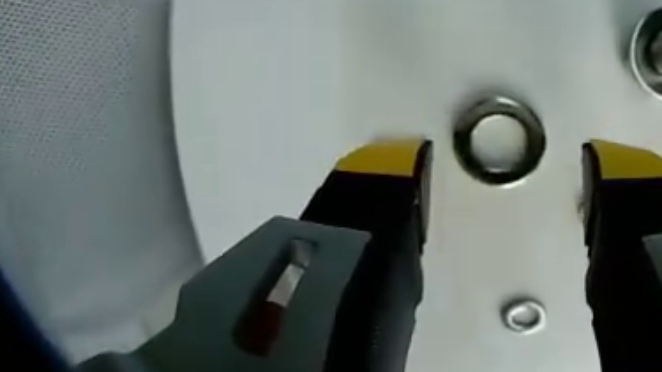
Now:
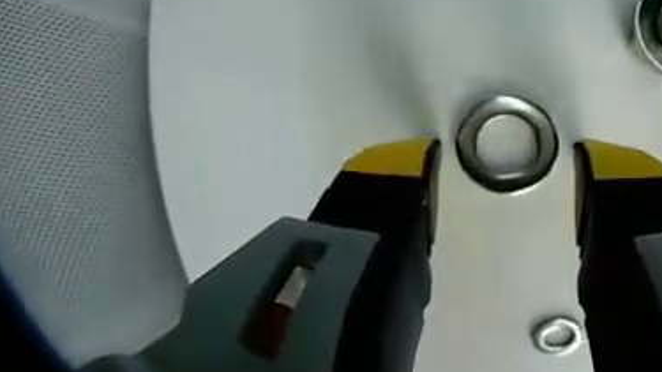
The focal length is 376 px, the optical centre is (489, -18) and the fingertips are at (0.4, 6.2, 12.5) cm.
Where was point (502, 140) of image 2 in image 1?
[497, 136]
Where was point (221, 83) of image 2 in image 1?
[238, 65]
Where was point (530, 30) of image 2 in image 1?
[532, 39]
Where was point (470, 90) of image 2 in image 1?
[468, 91]
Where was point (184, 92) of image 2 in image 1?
[202, 71]
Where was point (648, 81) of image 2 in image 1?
[637, 101]
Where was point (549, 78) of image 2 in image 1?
[545, 85]
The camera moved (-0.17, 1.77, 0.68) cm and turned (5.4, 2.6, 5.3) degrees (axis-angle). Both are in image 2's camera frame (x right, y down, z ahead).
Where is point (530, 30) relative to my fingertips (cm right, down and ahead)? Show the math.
In image 1: (532, 39)
Lens distortion: small
Corrected for the turn = (532, 39) rotated by (-5.4, -2.6, -5.3) degrees = (522, 72)
Shift in y = 72 - 30 = 42 px
Pixels from centre = 72 - (-18) = 90 px
Depth = (focal length * move down - pixels from centre * move ahead) / shift = (376 * 1.77 - 90 * 0.68) / 42 = (665.52 - 61.2) / 42 = 604.32 / 42 = 14.4 cm
Right of the camera = (x - centre x) * depth / focal length = (530 - 489) * 14.4 / 376 = 1.6 cm
Down from the camera = (y - centre y) * depth / focal length = (30 - (-18)) * 14.4 / 376 = 1.8 cm
From the fingertips = (right, down, depth) - fingertips = (1.6, 1.8, 14.4) - (0.4, 6.2, 12.5) = (1.2, -4.4, 1.9) cm
Would the fingertips close on that exact spot? no
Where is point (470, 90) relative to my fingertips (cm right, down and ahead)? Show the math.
In image 1: (468, 91)
Lens distortion: small
Corrected for the turn = (468, 91) rotated by (-5.4, -2.6, -5.3) degrees = (462, 133)
Shift in y = 133 - 90 = 43 px
Pixels from centre = 133 - (-18) = 151 px
Depth = (focal length * move down - pixels from centre * move ahead) / shift = (376 * 1.77 - 151 * 0.68) / 43 = (665.52 - 102.68) / 43 = 562.84 / 43 = 13.1 cm
Right of the camera = (x - centre x) * depth / focal length = (470 - 489) * 13.1 / 376 = -0.7 cm
Down from the camera = (y - centre y) * depth / focal length = (90 - (-18)) * 13.1 / 376 = 3.8 cm
From the fingertips = (right, down, depth) - fingertips = (-0.7, 3.8, 13.1) - (0.4, 6.2, 12.5) = (-1.1, -2.4, 0.6) cm
Would the fingertips close on that exact spot? no
